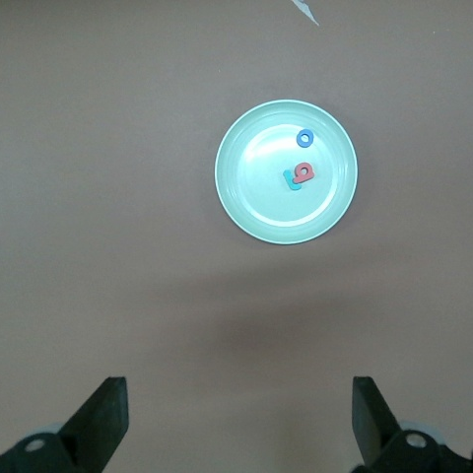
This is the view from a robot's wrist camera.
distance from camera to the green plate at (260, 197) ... 21.8in
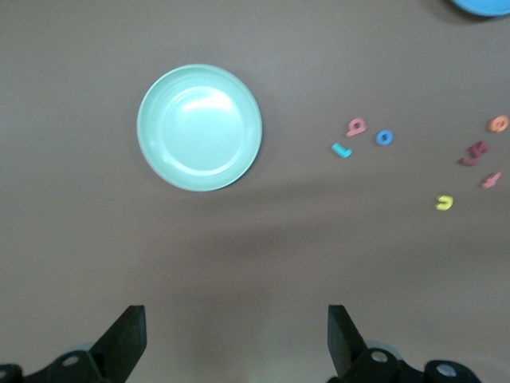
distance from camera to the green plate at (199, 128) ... 20.1in
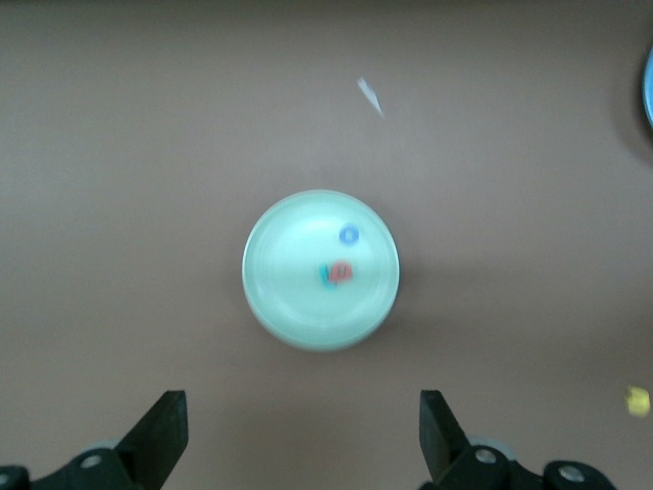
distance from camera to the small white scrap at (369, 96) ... 19.4in
